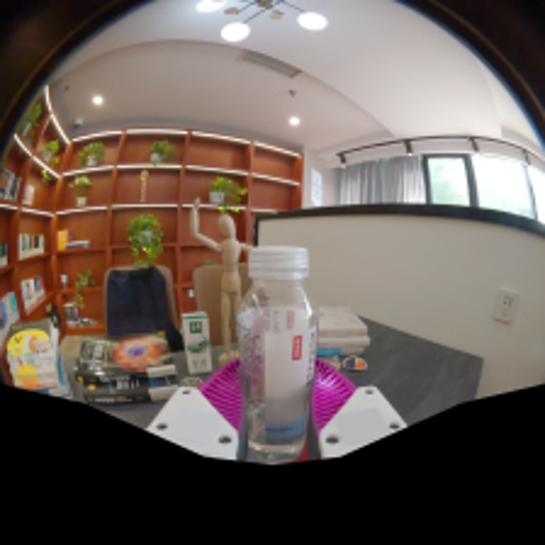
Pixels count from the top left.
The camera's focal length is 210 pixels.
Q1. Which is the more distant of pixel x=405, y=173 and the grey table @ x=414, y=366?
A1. pixel x=405, y=173

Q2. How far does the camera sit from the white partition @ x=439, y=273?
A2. approximately 1.6 feet

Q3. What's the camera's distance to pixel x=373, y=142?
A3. approximately 6.7 feet

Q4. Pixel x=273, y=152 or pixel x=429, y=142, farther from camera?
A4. pixel x=273, y=152

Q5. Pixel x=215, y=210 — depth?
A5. approximately 7.9 feet

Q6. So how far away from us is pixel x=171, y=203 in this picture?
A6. approximately 6.7 feet

